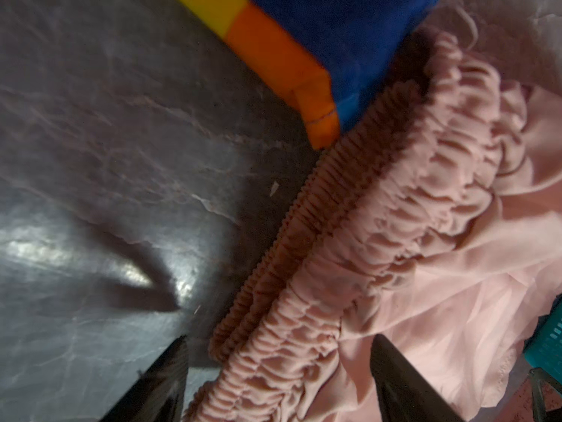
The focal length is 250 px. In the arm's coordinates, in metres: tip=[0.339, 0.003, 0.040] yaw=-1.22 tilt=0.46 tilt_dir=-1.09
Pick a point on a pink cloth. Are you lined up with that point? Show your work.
Pink cloth: pixel (393, 215)
Going straight down, the gripper lands at: (277, 352)
Offset right in the image ≈ 0.038 m
Offset up in the image ≈ 0.048 m
Image right, in the arm's axes = (cos(yaw), sin(yaw)) = (cos(-1.22), sin(-1.22)) = (0.344, -0.939)
Image up, in the arm's axes = (-sin(yaw), cos(yaw)) = (0.939, 0.344)
Move = offset right × image right + offset up × image up = 0.038 × (0.344, -0.939) + 0.048 × (0.939, 0.344) = (0.058, -0.019) m
Target = tip + move = (0.339, 0.003) + (0.058, -0.019) = (0.397, -0.016) m
Length of the move = √(0.058² + (-0.019)²) = 0.061 m
Lined up (within 0.02 m)? 0.061 ≥ 0.02, so no
